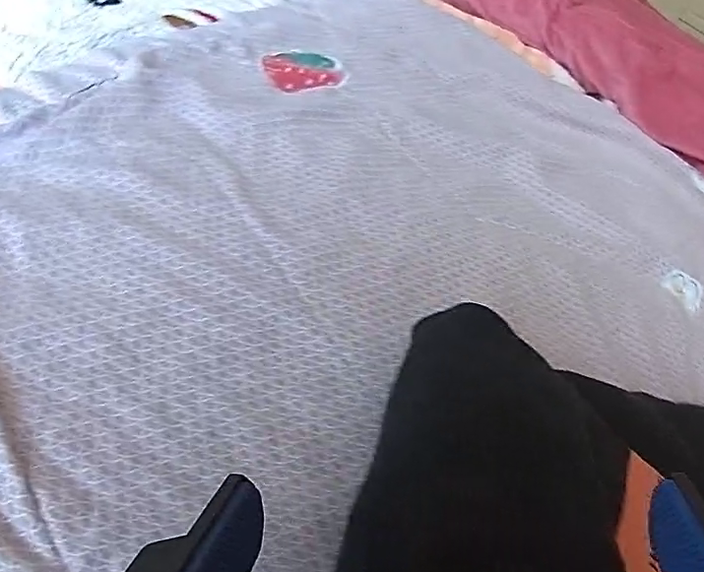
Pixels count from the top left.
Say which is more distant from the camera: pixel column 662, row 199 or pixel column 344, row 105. pixel column 662, row 199
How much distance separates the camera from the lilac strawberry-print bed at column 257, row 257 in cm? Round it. 24
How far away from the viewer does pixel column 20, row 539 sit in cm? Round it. 13
